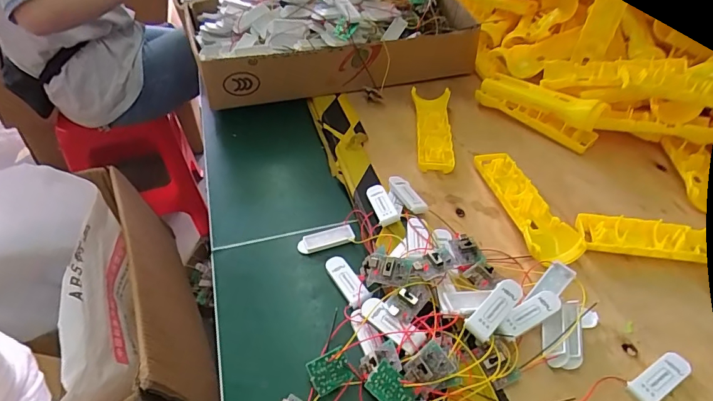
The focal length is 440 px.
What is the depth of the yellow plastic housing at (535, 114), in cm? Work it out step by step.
Opposite edges: (475, 96), (593, 128)
True size ≈ 15.9 cm
Size in the image = √((593 − 475)² + (128 − 96)²) = 122 px
Depth = focal length × true size ÷ size in the image = 440 × 15.9 ÷ 122 = 57.3 cm
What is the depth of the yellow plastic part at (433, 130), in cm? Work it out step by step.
Opposite edges: (444, 89), (451, 172)
True size ≈ 10.7 cm
Size in the image = √((451 − 444)² + (172 − 89)²) = 83 px
Depth = focal length × true size ÷ size in the image = 440 × 10.7 ÷ 83 = 56.7 cm
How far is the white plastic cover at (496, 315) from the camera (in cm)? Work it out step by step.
Opposite edges: (518, 283), (472, 334)
True size ≈ 5.4 cm
Size in the image = √((518 − 472)² + (334 − 283)²) = 69 px
Depth = focal length × true size ÷ size in the image = 440 × 5.4 ÷ 69 = 34.4 cm
